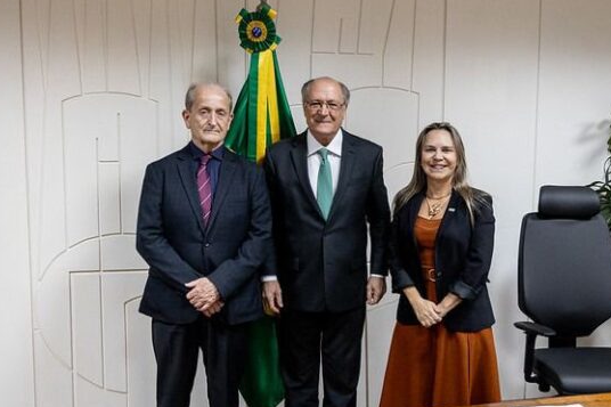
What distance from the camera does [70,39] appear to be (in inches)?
118

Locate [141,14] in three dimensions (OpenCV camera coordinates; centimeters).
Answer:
(-74, -85, 306)

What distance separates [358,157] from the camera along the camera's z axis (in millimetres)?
2735

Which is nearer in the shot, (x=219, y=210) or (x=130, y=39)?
(x=219, y=210)

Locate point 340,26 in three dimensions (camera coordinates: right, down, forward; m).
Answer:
(0.16, -0.84, 3.26)

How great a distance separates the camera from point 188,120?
2.61 m

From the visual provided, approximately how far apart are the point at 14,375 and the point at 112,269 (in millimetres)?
665

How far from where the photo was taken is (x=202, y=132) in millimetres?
2559

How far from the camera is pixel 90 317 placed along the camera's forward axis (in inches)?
122

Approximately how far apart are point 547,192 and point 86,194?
2.08 meters

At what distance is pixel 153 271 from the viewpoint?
8.45ft

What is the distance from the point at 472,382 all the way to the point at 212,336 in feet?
3.48

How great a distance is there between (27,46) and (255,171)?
1.22 m

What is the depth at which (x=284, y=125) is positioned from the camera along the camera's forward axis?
2.96 metres

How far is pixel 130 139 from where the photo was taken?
10.1 ft

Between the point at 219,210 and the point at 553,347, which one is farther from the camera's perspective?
the point at 553,347

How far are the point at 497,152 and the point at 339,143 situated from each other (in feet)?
3.75

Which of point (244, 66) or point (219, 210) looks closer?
point (219, 210)

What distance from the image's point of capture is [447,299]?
2.68 metres

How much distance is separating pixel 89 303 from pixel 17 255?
387 mm

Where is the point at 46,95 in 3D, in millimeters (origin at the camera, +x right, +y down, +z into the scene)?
(-1157, -483, 2996)
